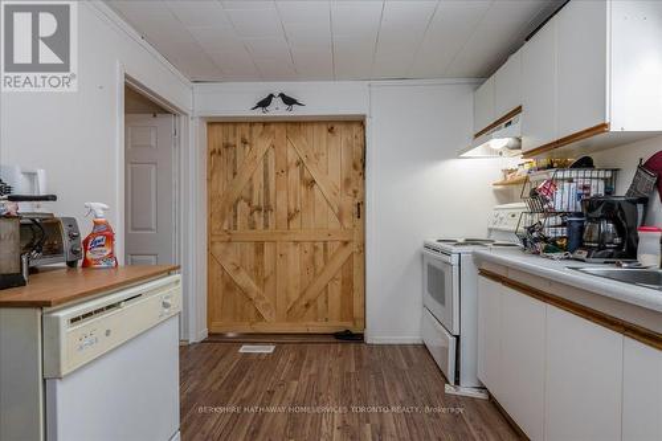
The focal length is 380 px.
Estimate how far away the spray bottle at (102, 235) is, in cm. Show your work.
Edge pixels: (100, 202), (99, 268)
Physical size ≈ 29.6 cm
Apparent size = sqrt((100 - 99)^2 + (268 - 202)^2) = 66 px
Depth = focal length * physical size / apparent size = 380 * 29.6 / 66 = 170.4 cm
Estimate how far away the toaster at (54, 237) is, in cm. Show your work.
Edge pixels: (20, 240), (81, 240)
Physical size ≈ 24.8 cm
Apparent size = 81 - 20 = 61 px
Depth = focal length * physical size / apparent size = 380 * 24.8 / 61 = 154.5 cm
